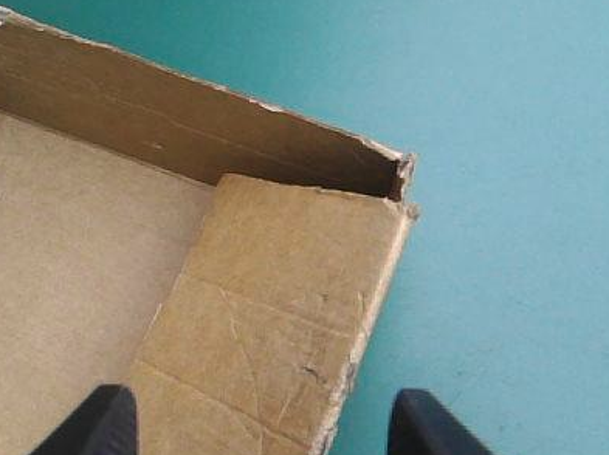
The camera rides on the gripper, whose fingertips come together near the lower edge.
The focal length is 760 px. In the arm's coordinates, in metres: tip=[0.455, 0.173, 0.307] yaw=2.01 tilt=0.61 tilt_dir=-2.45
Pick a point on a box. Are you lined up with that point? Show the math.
Box: pixel (67, 260)
Spot straight below the gripper: (336, 426)
Gap right in the picture ≈ -0.118 m
Gap up in the picture ≈ 0.070 m
Picture right, in the arm's axes = (cos(yaw), sin(yaw)) = (cos(2.01), sin(2.01)) = (-0.425, 0.905)
Picture up, in the arm's axes = (-sin(yaw), cos(yaw)) = (-0.905, -0.425)
Move = gap right × picture right + gap up × picture up = -0.118 × (-0.425, 0.905) + 0.070 × (-0.905, -0.425) = (-0.013, -0.137) m
Target = tip + move = (0.455, 0.173) + (-0.013, -0.137) = (0.442, 0.036) m
Length of the move = √((-0.013)² + (-0.137)²) = 0.138 m
Lined up (within 0.02 m)? 0.138 ≥ 0.02, so no
